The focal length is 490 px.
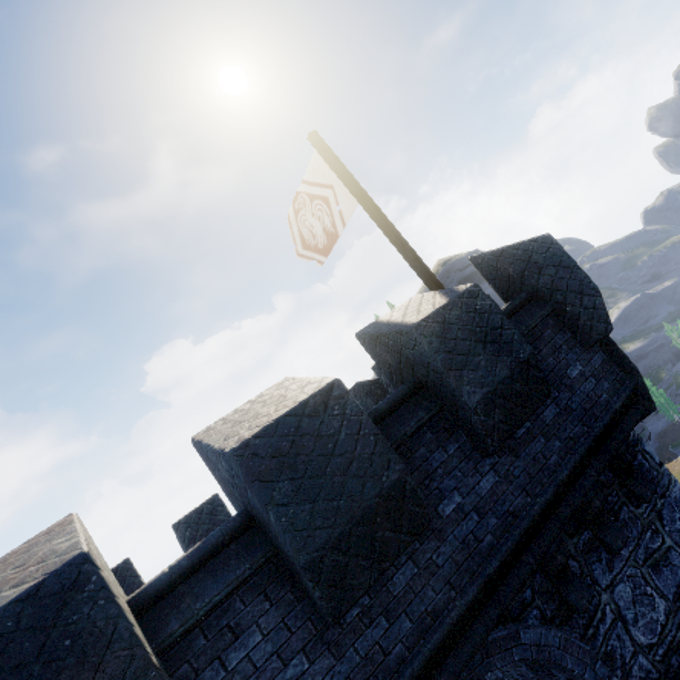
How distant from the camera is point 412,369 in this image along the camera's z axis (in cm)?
627

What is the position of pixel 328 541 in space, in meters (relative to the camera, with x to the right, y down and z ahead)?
(-0.07, 1.81, 4.67)

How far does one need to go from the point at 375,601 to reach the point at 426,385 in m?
2.40

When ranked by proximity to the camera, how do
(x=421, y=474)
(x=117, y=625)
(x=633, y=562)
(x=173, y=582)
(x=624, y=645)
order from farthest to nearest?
(x=633, y=562) > (x=624, y=645) > (x=421, y=474) > (x=173, y=582) > (x=117, y=625)

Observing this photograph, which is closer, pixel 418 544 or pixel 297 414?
pixel 297 414

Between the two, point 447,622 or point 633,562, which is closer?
point 447,622

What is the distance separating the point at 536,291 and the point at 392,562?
15.2ft

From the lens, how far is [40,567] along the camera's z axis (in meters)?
4.26

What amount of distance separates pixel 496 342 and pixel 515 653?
3486 millimetres

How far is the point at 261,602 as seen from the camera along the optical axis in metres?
4.80

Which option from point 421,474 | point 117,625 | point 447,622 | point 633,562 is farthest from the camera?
point 633,562

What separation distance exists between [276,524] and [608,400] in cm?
519

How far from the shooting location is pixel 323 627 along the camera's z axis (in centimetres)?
486

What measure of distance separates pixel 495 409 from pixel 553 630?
2642 mm

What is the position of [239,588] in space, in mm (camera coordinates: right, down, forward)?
(-871, 2238, 4798)

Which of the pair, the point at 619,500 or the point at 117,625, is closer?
the point at 117,625

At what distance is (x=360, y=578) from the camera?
480 cm

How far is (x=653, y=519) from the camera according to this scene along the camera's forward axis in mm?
6979

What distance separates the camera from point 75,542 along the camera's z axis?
4.40 m

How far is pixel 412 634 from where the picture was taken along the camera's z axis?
504 centimetres

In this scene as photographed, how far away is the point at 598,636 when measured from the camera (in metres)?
6.06

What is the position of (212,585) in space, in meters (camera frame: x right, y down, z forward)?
(-1.10, 2.16, 4.72)

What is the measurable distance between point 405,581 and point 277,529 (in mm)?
1574
